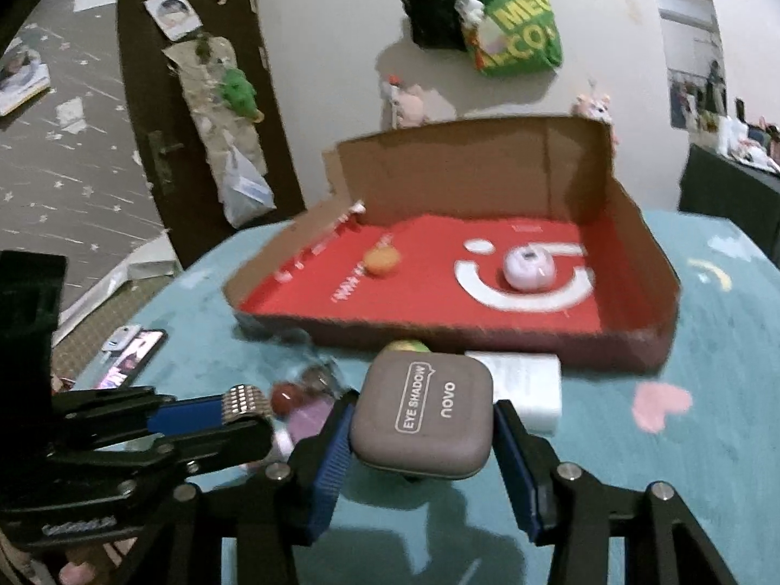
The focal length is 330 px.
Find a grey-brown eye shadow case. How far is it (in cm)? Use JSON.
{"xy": [422, 422], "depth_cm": 10.0}
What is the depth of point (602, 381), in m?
0.19
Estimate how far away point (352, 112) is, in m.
1.24
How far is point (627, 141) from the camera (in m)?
0.97
